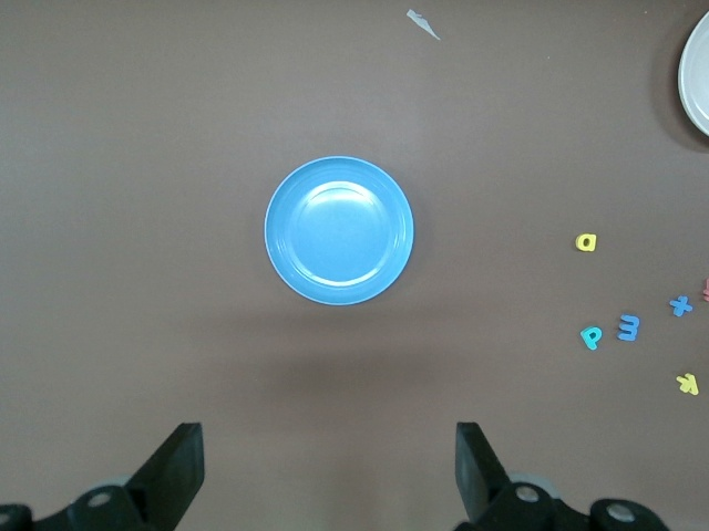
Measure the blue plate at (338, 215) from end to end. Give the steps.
Physical size ≈ 19.7 cm
Endpoints: (286, 283), (391, 178)
Size in pixels = √((391 - 286)² + (283 - 178)²) = 148 px
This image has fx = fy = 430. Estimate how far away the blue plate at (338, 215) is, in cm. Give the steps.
Depth = focal length · physical size / size in pixels = 430 · 19.7 / 148 = 57.2 cm
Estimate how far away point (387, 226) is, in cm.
58.3
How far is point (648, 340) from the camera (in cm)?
62.5
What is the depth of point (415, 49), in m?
0.56
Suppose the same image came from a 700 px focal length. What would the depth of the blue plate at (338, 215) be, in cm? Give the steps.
Depth = focal length · physical size / size in pixels = 700 · 19.7 / 148 = 93.2 cm
